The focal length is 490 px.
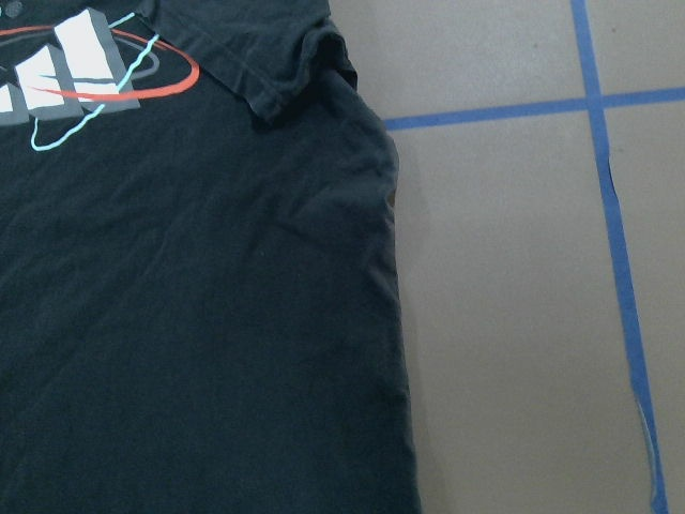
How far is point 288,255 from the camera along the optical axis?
0.348 metres

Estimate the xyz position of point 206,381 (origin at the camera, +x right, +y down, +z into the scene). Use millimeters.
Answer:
(-93, 85, 333)

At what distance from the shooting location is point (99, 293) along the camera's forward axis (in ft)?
1.192

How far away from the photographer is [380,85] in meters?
0.375

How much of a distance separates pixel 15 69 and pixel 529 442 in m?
0.505

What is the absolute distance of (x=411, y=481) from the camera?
0.948 ft

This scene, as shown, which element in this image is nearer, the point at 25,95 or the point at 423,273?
the point at 423,273

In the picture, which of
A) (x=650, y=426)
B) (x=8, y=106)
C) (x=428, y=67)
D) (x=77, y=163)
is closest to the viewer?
(x=650, y=426)

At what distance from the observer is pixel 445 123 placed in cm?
35.6

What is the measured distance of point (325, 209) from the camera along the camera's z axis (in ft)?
1.151

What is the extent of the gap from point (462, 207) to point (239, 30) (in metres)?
0.227

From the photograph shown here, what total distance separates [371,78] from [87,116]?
23.6 cm

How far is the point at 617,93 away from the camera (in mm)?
339

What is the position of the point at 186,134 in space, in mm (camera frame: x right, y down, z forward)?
(-123, -94, 386)

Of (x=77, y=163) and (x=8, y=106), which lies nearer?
(x=77, y=163)

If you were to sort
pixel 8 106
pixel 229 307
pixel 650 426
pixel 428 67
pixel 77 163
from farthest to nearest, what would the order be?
pixel 8 106, pixel 77 163, pixel 428 67, pixel 229 307, pixel 650 426

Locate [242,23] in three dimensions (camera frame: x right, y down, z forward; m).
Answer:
(-0.081, -0.185, 0.395)

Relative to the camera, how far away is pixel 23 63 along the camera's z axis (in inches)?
17.09

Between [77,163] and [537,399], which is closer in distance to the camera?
[537,399]

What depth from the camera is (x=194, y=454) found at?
0.321 meters

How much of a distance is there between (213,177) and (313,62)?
114mm

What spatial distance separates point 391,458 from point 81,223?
0.937ft

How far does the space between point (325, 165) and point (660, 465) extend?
0.914ft
